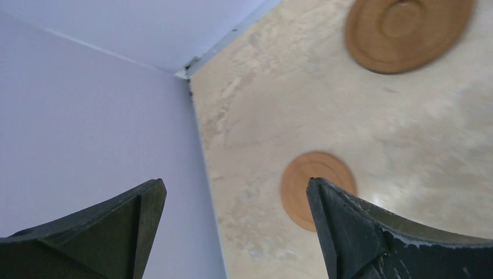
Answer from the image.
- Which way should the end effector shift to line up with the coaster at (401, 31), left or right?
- Right for the coaster at (401, 31).
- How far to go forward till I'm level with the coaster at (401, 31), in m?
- 0.163 metres ahead.
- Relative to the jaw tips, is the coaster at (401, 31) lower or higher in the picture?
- The coaster at (401, 31) is higher in the picture.
